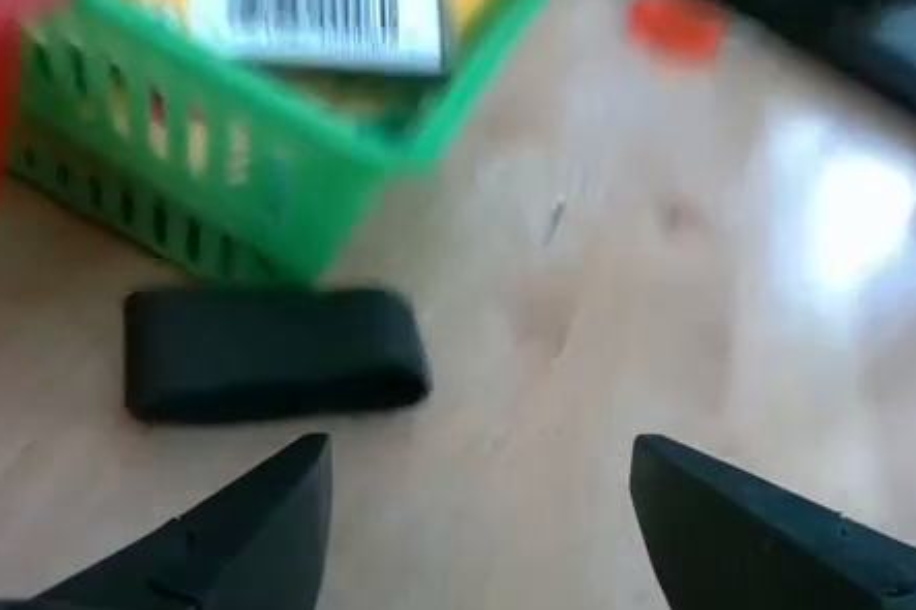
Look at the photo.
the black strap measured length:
5.3 centimetres
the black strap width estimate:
2.4 centimetres
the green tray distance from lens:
9.6 centimetres
